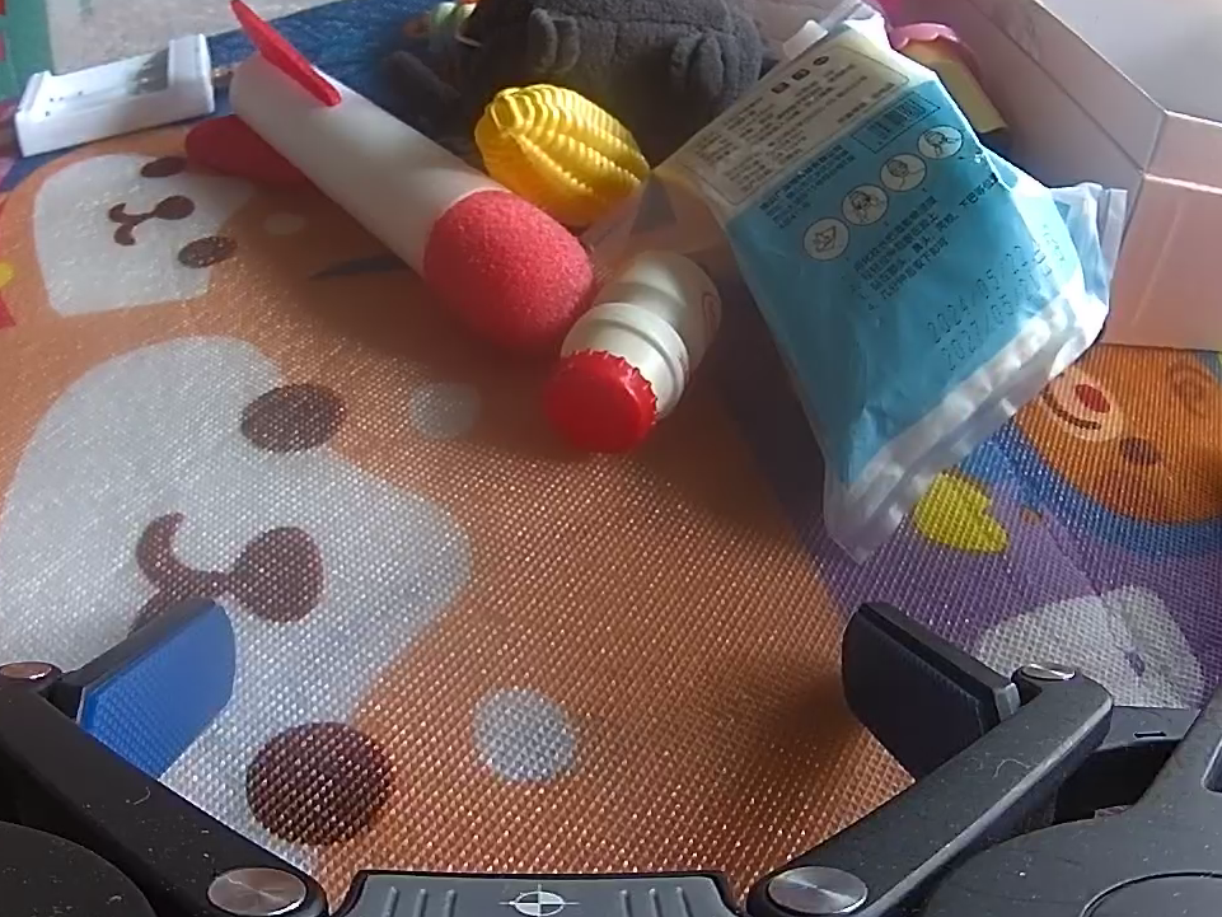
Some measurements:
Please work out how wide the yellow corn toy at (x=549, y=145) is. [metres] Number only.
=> 0.040
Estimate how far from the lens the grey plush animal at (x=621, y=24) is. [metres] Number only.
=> 0.248
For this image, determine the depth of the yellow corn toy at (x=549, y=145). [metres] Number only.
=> 0.221
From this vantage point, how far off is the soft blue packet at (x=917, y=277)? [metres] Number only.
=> 0.172
